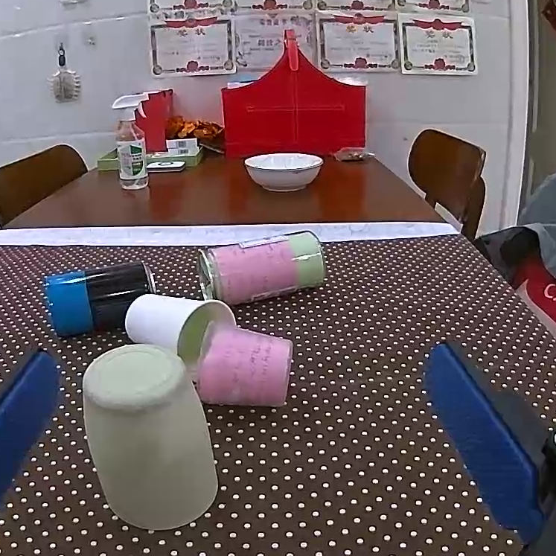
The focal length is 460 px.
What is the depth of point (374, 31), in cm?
137.3
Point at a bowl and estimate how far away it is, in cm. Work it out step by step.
Location: (278, 173)
Edges: (248, 172), (318, 172)
Size in the image = 318 - 248 = 70 px
True size: about 14.8 cm
Depth = focal length * true size / size in the image = 460 * 14.8 / 70 = 97.3 cm
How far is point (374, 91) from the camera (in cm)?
143.7
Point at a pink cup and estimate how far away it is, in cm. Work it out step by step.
Location: (240, 368)
Edges: (199, 361), (290, 375)
Size in the image = sqrt((290 - 199)^2 + (375 - 361)^2) = 92 px
True size: about 6.9 cm
Depth = focal length * true size / size in the image = 460 * 6.9 / 92 = 34.5 cm
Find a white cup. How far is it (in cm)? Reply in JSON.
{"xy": [146, 417], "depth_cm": 21.7}
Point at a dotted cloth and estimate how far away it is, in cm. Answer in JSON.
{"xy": [348, 535], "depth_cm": 22.6}
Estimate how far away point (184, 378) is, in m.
0.239
